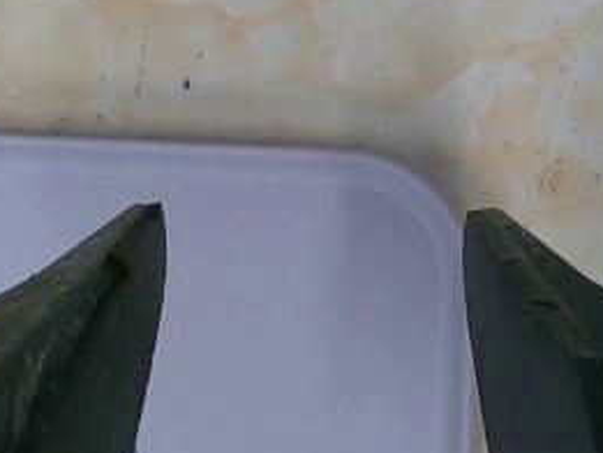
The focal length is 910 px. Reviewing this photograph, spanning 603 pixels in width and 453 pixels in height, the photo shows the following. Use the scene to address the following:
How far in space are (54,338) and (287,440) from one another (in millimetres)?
172

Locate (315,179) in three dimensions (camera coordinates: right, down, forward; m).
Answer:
(0.004, -0.013, 0.251)

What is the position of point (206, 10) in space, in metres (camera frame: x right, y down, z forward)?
(-0.027, -0.062, 0.257)

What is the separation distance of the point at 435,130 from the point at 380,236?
0.107ft

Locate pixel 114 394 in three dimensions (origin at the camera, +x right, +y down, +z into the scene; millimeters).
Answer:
(-24, 21, 121)

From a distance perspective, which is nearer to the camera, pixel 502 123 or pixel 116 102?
pixel 502 123

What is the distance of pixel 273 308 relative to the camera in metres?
0.257

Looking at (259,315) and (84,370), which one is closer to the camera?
(84,370)

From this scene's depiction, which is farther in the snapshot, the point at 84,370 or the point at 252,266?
the point at 252,266

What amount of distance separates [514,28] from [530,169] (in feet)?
0.125

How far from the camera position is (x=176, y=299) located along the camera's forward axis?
0.863 feet

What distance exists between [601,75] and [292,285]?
0.101 metres

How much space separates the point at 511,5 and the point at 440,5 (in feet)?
0.063

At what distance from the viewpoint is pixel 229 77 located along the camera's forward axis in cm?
25.7

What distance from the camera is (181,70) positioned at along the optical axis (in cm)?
26.0

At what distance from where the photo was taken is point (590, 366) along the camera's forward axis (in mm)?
85

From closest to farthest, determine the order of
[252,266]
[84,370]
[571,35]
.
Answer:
[84,370] → [571,35] → [252,266]

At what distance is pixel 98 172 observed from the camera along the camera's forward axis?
10.44 inches

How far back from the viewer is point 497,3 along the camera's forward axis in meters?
0.238

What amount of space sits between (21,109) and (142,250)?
15.3cm

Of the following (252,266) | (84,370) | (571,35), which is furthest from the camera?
(252,266)

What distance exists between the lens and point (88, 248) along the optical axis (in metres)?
0.126

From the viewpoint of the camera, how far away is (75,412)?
102 mm
